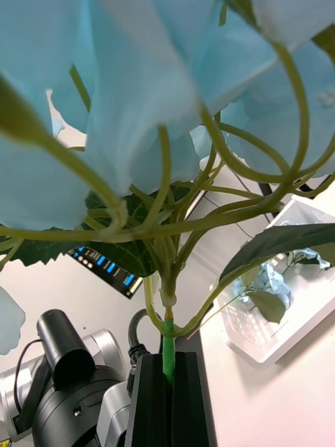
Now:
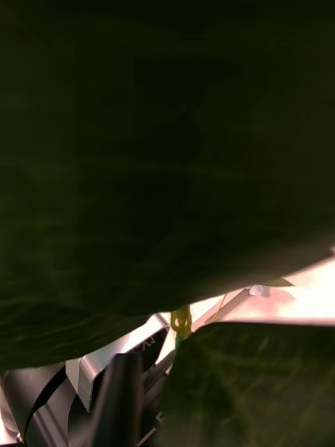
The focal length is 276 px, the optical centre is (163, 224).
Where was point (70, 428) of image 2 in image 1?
out of view
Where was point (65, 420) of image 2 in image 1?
out of view
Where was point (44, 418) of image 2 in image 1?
out of view
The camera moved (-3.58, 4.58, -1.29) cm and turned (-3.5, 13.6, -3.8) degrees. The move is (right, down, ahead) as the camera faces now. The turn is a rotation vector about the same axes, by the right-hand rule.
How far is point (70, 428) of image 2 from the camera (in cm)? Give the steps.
In image 1: out of view, so can't triangulate
Depth ≈ 15.2 cm
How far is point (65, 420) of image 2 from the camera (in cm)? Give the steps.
In image 1: out of view, so can't triangulate
Depth ≈ 15.3 cm
